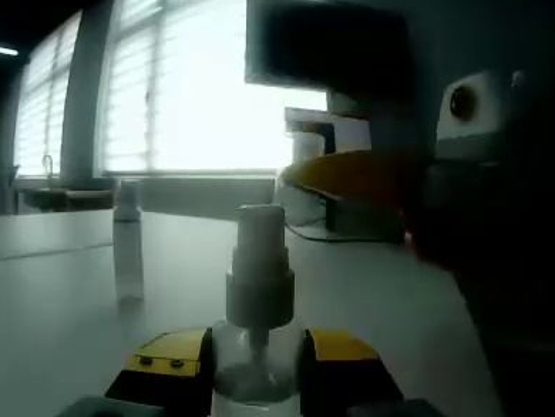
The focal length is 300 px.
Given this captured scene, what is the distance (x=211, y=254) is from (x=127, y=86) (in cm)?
155.1

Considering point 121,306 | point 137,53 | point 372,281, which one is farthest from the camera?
point 137,53

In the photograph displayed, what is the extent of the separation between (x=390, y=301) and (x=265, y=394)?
0.250 meters

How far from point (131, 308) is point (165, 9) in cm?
177.4

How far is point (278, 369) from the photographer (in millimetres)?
88

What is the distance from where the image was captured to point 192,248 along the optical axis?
505mm

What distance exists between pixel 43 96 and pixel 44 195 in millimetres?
1156

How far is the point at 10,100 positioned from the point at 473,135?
13.883ft

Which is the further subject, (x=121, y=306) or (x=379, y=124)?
(x=379, y=124)

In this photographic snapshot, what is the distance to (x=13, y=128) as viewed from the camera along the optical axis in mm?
2430

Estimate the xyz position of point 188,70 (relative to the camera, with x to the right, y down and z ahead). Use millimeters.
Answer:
(-429, -689, 1361)

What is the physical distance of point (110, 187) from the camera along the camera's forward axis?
161.5 centimetres

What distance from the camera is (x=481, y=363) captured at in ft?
0.524

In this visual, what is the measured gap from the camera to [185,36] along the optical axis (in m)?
1.358

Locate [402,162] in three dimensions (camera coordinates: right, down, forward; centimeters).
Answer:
(6.1, -2.2, 13.9)

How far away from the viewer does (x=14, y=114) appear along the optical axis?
7.888 feet

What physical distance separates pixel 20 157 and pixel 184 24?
2.423 meters

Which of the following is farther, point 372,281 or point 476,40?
point 476,40

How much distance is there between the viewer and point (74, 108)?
67.66 inches

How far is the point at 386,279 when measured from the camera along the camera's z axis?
0.376 metres

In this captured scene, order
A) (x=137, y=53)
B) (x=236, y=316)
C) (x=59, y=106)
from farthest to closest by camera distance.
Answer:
(x=59, y=106) → (x=137, y=53) → (x=236, y=316)

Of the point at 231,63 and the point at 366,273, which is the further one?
the point at 231,63

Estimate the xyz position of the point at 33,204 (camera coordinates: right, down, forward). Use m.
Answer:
(-1.842, -0.027, 1.775)
